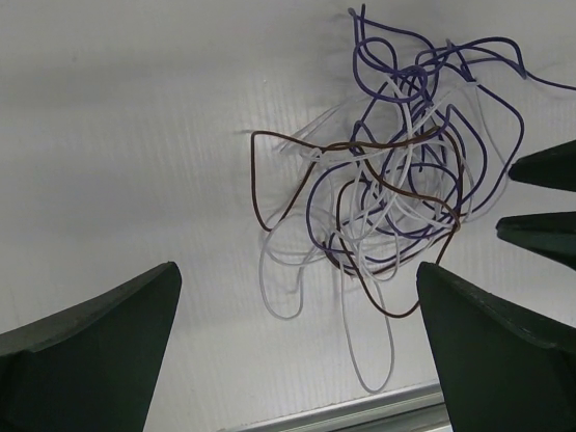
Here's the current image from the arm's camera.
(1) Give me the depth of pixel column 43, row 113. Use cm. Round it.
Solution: It's roughly 21 cm from the lens.
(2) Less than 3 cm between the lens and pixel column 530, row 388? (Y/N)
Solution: N
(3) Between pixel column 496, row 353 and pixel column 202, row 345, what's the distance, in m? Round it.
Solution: Estimated: 0.19 m.
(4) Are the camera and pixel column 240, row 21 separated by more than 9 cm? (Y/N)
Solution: Y
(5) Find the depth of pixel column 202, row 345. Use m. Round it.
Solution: Somewhere near 0.25 m.
